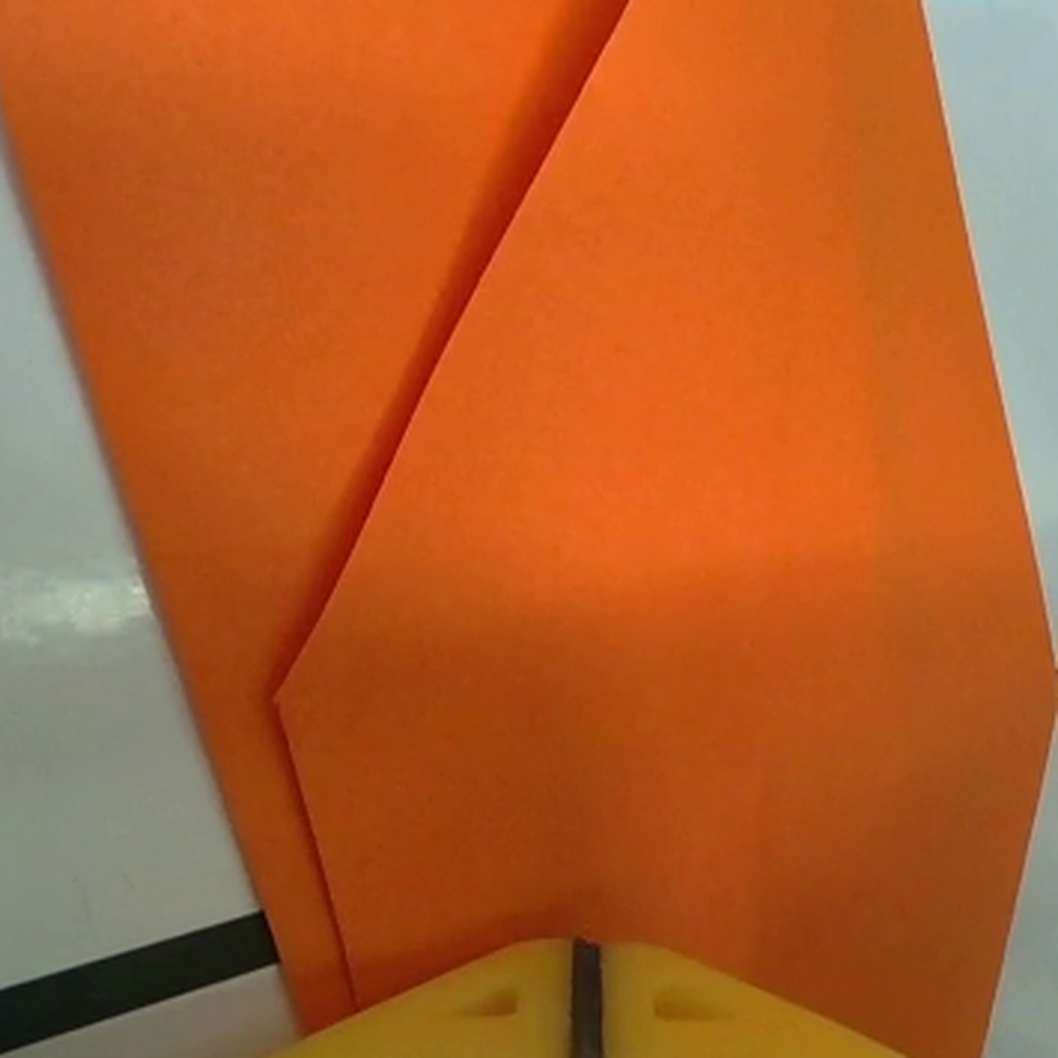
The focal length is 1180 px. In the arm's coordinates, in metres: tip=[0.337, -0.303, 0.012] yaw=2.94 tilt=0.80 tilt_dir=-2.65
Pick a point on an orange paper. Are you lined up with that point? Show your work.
Orange paper: at (678, 657)
Spot straight below the gripper: (559, 990)
Offset right in the picture ≈ 0.013 m
Offset up in the picture ≈ 0.027 m
Picture right, in the arm's axes = (cos(yaw), sin(yaw)) = (cos(2.94), sin(2.94)) = (-0.980, 0.200)
Picture up, in the arm's axes = (-sin(yaw), cos(yaw)) = (-0.200, -0.980)
Move = offset right × picture right + offset up × picture up = 0.013 × (-0.980, 0.200) + 0.027 × (-0.200, -0.980) = (-0.018, -0.024) m
Goal = tip + move = (0.337, -0.303) + (-0.018, -0.024) = (0.319, -0.327) m
Length of the move = √((-0.018)² + (-0.024)²) = 0.030 m
Lined up (within 0.02 m)? 0.030 ≥ 0.02, so no
